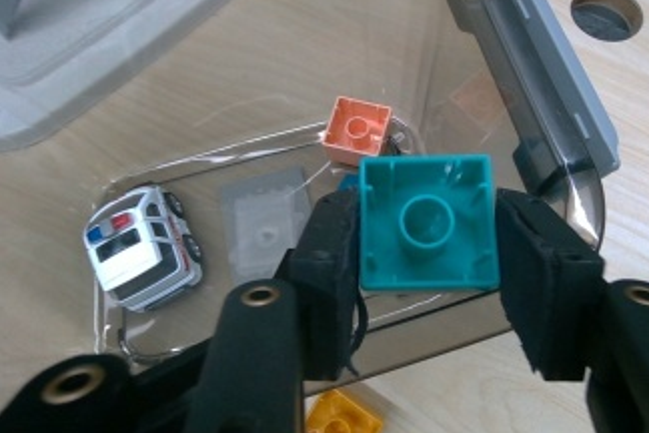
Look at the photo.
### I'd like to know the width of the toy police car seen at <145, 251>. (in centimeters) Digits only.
4.9

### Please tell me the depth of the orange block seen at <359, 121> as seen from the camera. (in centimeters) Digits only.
24.2

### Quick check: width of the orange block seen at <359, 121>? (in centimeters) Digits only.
3.2

